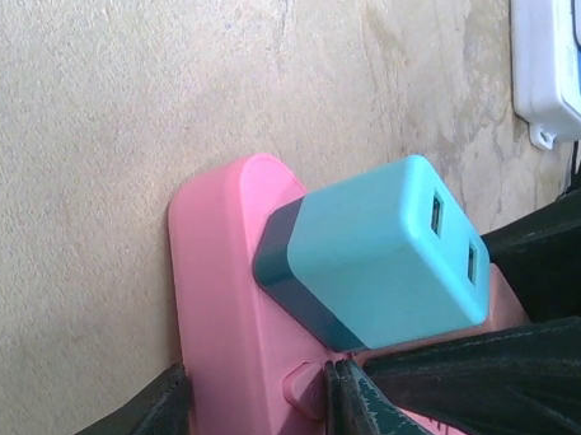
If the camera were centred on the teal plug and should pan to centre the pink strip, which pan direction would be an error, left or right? right
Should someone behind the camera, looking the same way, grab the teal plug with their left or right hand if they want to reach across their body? left
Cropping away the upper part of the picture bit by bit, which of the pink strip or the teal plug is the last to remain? the pink strip
